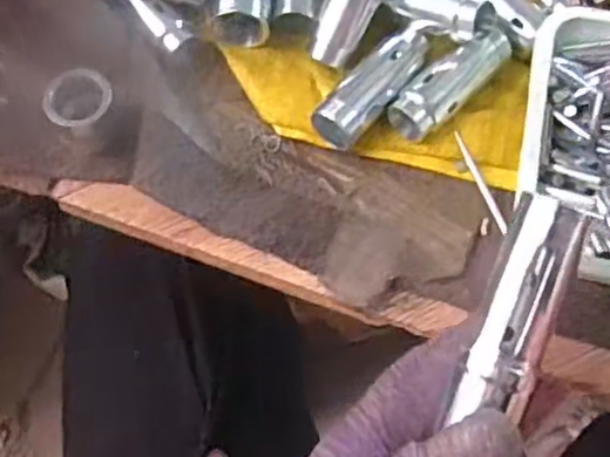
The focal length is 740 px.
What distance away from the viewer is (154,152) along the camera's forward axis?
0.344 m

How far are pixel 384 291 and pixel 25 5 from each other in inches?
8.13

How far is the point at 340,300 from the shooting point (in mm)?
340

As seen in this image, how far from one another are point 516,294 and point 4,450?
0.774m

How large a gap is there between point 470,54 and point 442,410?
172 millimetres

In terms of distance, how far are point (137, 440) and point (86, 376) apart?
51mm

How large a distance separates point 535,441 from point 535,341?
54.9cm

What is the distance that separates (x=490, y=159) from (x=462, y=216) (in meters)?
0.033

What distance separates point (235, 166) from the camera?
1.164ft

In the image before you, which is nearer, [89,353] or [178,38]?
[178,38]

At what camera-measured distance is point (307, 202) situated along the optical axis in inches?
13.79

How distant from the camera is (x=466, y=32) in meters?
0.339

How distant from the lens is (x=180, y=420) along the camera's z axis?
0.420 m

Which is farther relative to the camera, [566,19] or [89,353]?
[89,353]

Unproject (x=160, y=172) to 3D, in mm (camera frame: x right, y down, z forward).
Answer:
(-67, -26, 343)

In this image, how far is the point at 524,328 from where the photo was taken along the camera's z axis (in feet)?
0.868

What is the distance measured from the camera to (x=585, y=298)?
0.334m

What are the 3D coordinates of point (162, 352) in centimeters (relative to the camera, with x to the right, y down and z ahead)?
(-7.9, 6.7, 42.8)

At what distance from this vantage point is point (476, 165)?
1.157 ft

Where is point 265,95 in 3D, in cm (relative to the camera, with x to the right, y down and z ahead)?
(-1.9, -6.7, 36.5)

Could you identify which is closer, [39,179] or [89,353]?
[39,179]
